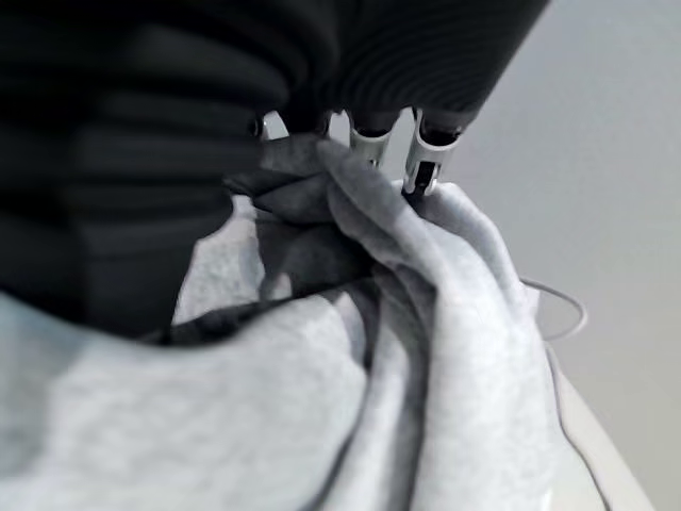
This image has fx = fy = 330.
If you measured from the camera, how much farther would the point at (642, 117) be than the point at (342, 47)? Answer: around 31.8 cm
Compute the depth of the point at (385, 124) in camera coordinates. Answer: around 10.6 cm
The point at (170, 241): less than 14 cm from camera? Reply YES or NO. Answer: YES
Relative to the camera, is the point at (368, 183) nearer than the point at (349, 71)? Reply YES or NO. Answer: NO
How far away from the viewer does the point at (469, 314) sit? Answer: around 8.0 cm
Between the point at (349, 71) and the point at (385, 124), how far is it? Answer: around 3.9 cm
